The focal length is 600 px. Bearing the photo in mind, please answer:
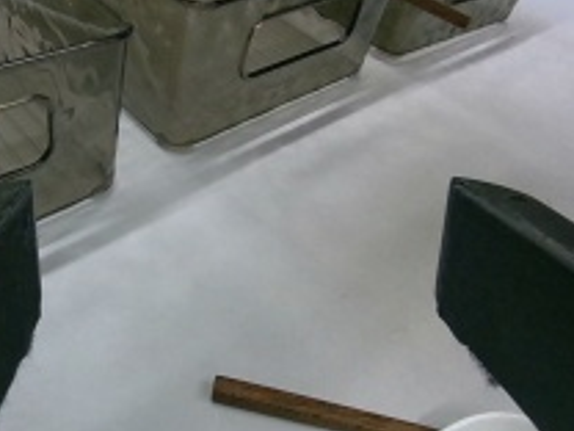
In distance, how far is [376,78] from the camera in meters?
0.37

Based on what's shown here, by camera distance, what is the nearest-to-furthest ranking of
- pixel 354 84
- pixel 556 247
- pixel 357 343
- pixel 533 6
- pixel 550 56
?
pixel 556 247 → pixel 357 343 → pixel 354 84 → pixel 550 56 → pixel 533 6

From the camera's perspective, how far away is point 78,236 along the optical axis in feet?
0.75

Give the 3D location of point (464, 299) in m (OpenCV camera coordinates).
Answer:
(0.027, 0.013, 0.100)

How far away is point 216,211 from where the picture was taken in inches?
10.11

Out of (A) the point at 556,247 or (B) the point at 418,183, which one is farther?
(B) the point at 418,183

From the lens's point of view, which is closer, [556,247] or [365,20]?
[556,247]

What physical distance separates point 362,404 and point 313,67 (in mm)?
177

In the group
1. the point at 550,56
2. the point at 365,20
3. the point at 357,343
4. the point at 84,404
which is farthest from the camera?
the point at 550,56

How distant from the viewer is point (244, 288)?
9.12 inches

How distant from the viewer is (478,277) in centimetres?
9.6

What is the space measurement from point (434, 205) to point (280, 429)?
0.14 metres

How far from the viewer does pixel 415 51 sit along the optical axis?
396 mm

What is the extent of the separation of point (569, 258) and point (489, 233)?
0.044 ft

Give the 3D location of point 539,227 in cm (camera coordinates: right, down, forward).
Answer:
(3.3, 0.1, 8.7)

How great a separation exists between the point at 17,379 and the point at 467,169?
0.780 ft

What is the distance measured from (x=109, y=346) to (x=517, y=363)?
14.5cm

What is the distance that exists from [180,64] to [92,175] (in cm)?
5.8

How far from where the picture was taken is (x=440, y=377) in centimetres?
22.8

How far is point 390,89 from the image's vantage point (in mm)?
362

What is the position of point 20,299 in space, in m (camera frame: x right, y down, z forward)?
(-0.039, 0.013, 0.084)

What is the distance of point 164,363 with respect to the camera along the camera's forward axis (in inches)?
7.92

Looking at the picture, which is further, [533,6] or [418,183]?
[533,6]
